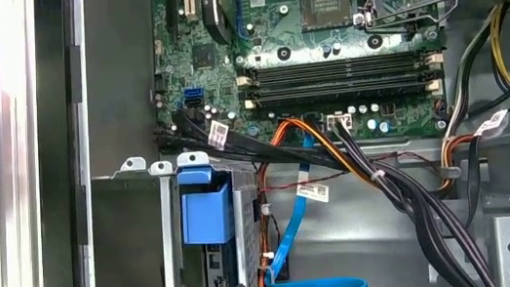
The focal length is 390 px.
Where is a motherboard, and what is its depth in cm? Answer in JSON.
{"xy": [304, 18], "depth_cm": 33.2}
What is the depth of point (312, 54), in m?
0.331
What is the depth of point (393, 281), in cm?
32.5
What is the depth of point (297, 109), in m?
0.327
